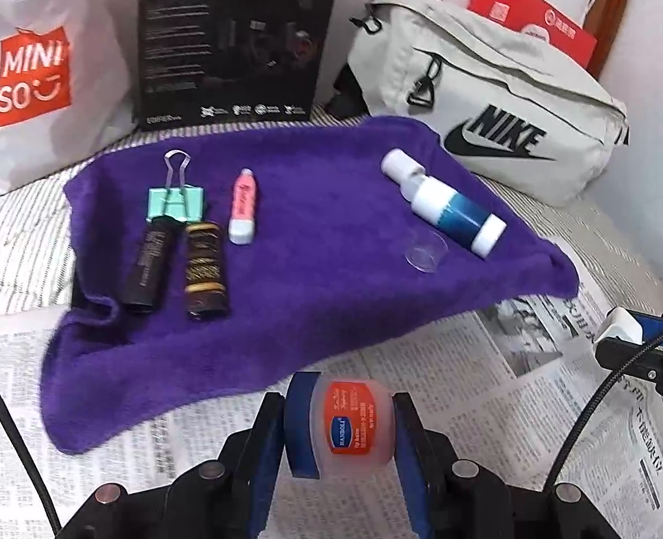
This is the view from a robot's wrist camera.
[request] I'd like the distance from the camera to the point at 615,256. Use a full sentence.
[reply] The point at 615,256 has a depth from the camera of 372mm.
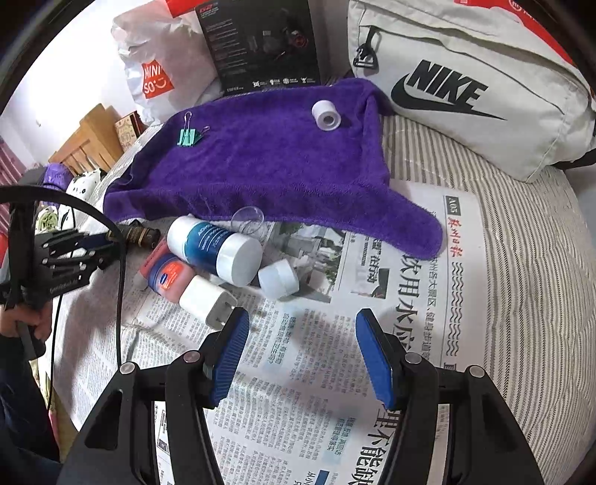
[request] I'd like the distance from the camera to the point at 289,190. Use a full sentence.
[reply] The point at 289,190 has a depth from the camera of 157mm.
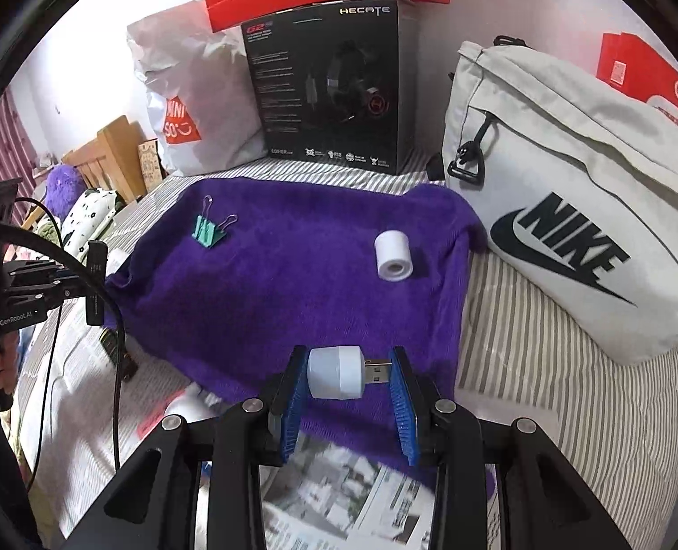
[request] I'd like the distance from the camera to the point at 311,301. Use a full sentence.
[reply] The point at 311,301 has a depth from the camera of 223mm.
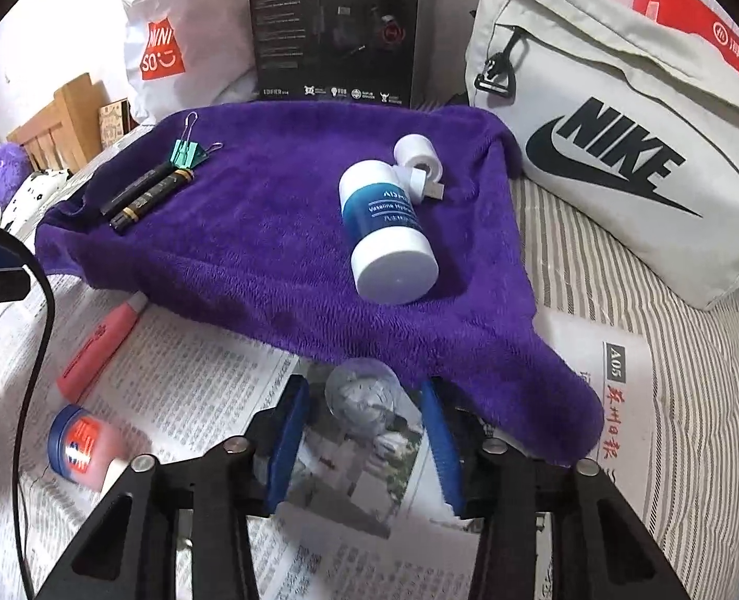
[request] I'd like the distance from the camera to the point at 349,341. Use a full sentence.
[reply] The point at 349,341 has a depth from the camera of 114mm.
